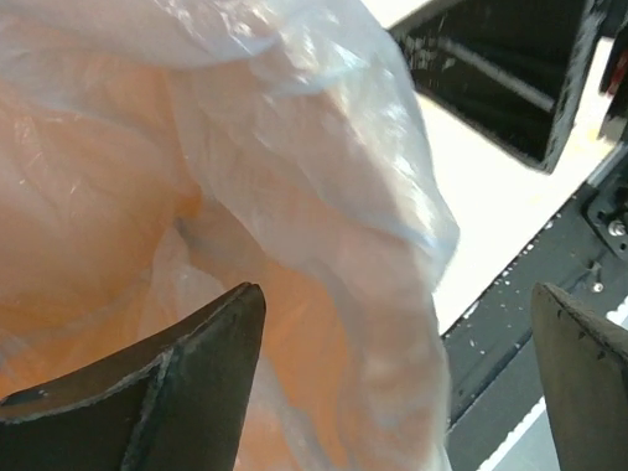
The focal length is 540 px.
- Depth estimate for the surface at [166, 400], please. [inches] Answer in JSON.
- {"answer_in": 3.7}
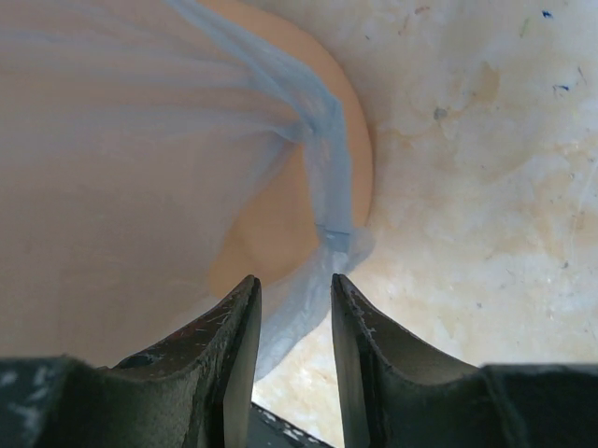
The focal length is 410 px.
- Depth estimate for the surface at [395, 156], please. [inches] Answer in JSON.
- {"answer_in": 9.6}
